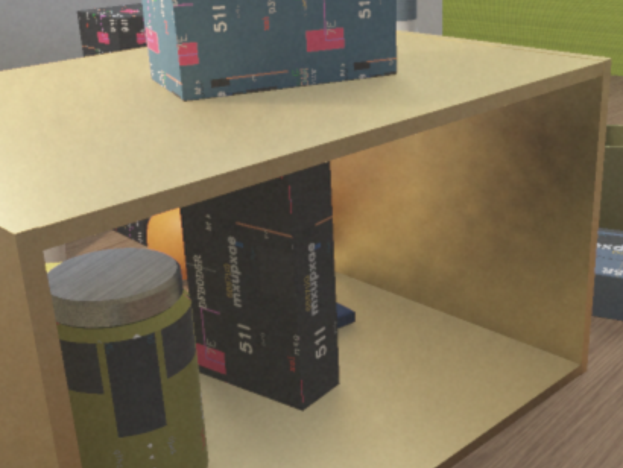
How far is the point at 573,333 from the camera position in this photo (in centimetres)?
60.2

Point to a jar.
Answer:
[131,377]

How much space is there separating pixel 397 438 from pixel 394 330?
13.9cm

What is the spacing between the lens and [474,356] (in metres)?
0.624

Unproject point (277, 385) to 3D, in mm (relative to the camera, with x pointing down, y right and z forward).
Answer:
(96, -22, 578)

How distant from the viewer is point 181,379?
1.553 feet

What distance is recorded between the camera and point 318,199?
0.541 m

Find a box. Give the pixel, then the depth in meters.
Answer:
(268, 14), 0.472 meters

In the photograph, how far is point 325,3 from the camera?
482 mm

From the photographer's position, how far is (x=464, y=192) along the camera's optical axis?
2.099ft

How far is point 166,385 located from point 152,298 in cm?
4.8

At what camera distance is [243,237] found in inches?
21.78

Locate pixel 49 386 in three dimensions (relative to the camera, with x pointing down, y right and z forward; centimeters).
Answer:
(5.3, -9.1, 32.5)

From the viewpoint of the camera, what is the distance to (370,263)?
0.737 m
